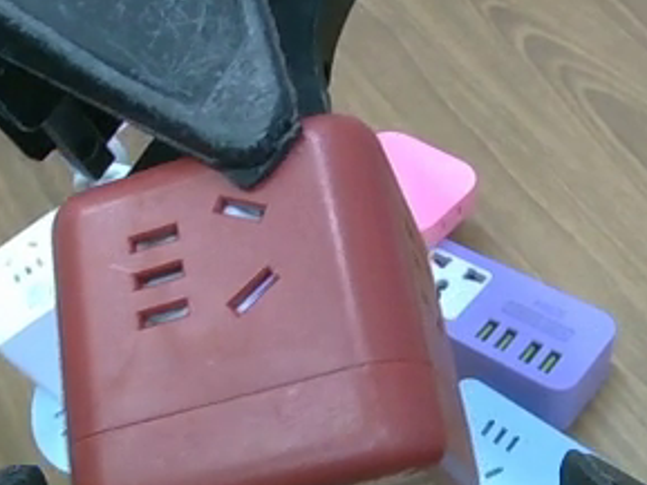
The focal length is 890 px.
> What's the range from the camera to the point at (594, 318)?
Approx. 38.0 cm
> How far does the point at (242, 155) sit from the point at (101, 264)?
Approx. 2.8 cm
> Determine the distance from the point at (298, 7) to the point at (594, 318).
Approx. 21.1 cm
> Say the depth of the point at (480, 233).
Approx. 46.2 cm
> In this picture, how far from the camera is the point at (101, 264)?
Approx. 14.0 cm
